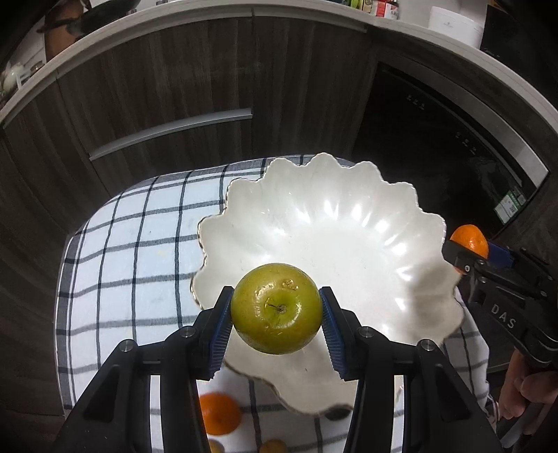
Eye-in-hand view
<question>From what you can see, is the green apple at (276, 302) too wide to fit between fingers opened to 4 inches? Yes or no?</question>
<answer>no</answer>
<question>With respect to the picture, does the white scalloped bowl at (357, 231) head down or up to reach the green apple at (276, 302)?</question>
<answer>down</answer>
<question>Direction check: does moving the blue-checked cloth at (128, 268) to the white scalloped bowl at (357, 231) mean going left or right in the image?</question>
<answer>right</answer>
<question>For a robot that picked up the blue-checked cloth at (128, 268), which way would it carry it to reach the green apple at (276, 302), left or right in the frame?</question>
<answer>right</answer>
<question>To reach where the green apple at (276, 302) sits, must the blue-checked cloth at (128, 268) move closer to the camera or farther from the camera?</question>
<answer>closer</answer>
<question>For the green apple at (276, 302) to reach the white scalloped bowl at (357, 231), which depth direction relative to the camera is needed: farther or closer?</question>
<answer>farther</answer>
